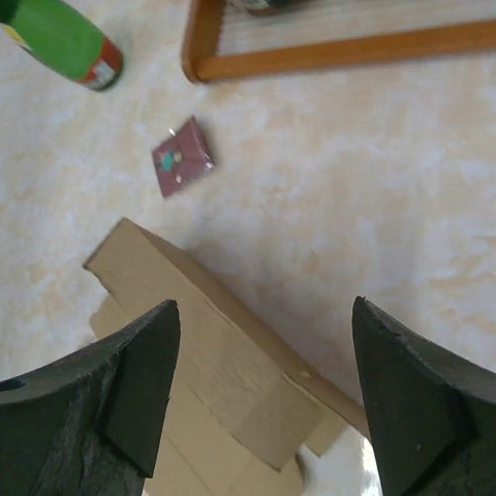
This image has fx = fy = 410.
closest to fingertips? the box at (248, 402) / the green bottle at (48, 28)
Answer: The box.
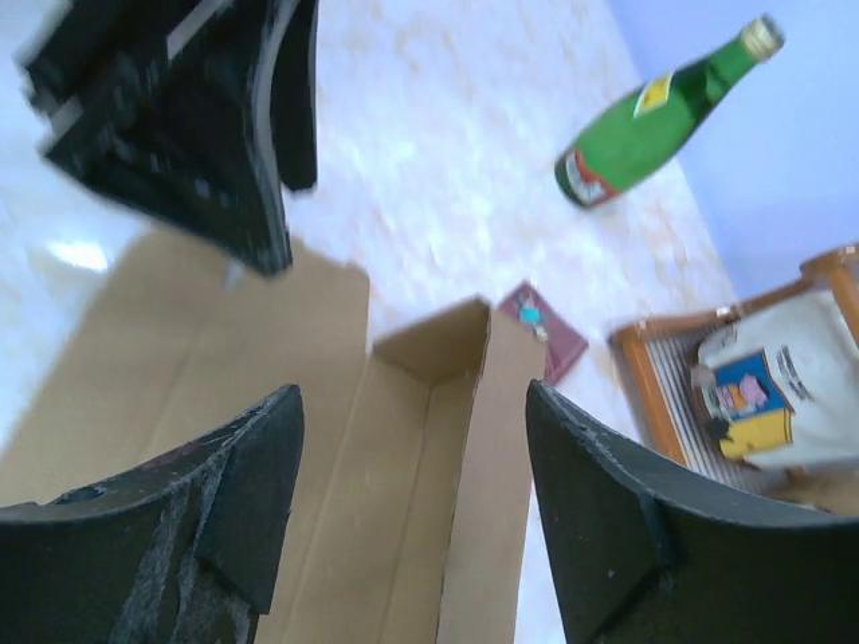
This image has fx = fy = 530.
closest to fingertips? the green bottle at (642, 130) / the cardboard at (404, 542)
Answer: The cardboard.
